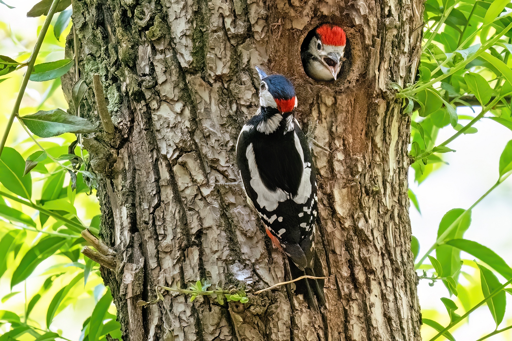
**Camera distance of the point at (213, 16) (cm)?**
50.9 centimetres

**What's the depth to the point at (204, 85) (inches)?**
20.1 inches

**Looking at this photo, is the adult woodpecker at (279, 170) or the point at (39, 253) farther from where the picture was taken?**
the point at (39, 253)

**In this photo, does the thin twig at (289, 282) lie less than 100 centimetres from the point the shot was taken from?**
yes

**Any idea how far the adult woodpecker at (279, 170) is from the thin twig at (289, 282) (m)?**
0.116 metres

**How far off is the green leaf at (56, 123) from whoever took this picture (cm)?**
47.2 centimetres

